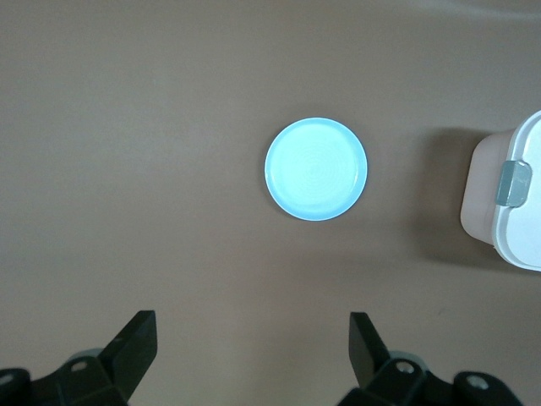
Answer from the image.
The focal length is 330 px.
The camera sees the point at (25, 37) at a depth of 583 millimetres.
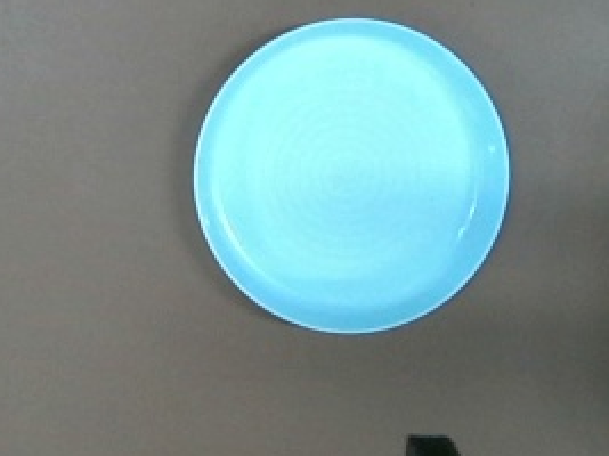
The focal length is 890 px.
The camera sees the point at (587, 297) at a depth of 574 millimetres.
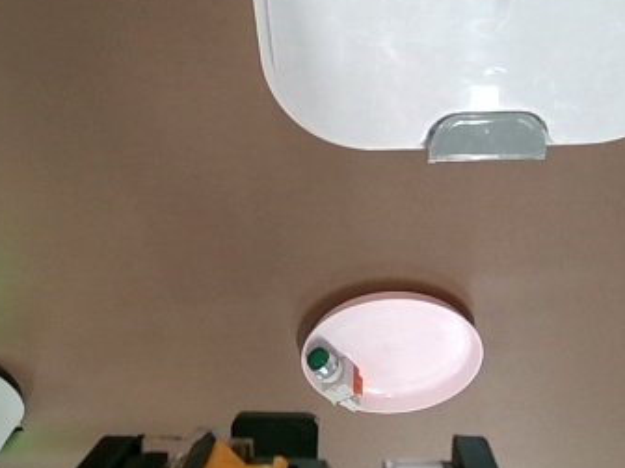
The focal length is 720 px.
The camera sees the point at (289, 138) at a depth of 568 millimetres.
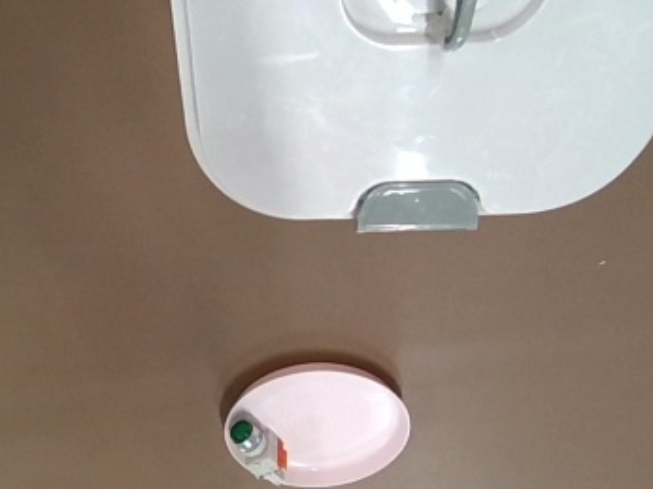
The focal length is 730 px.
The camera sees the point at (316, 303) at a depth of 630 millimetres.
